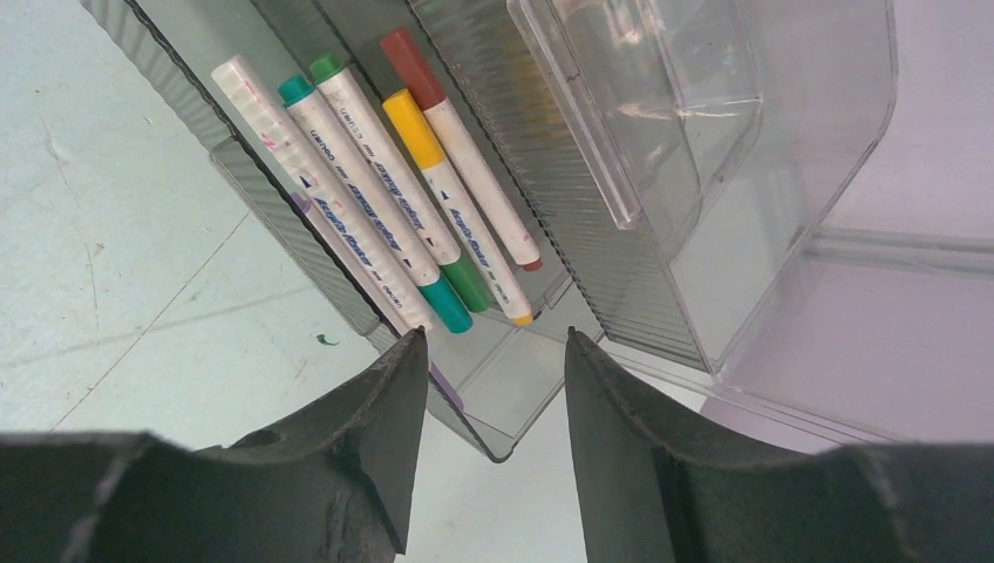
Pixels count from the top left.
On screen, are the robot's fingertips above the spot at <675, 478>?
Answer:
Yes.
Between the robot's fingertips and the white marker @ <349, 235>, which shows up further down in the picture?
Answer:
The robot's fingertips.
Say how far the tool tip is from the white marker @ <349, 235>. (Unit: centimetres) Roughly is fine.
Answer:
Roughly 8cm.
